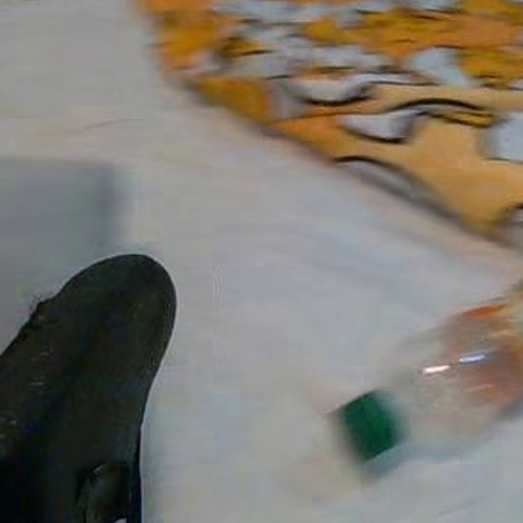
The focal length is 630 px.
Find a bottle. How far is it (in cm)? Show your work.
Pixel: (477, 366)
Endpoints: (457, 317), (507, 411)
Size in the image = √((507 - 457)² + (411 - 317)²) = 106 px
Physical size ≈ 5.6 cm
Depth = focal length × physical size / size in the image = 630 × 5.6 / 106 = 33.3 cm
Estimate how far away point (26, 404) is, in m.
0.062
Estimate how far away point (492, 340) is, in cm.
31.8
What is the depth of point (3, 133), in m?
0.596
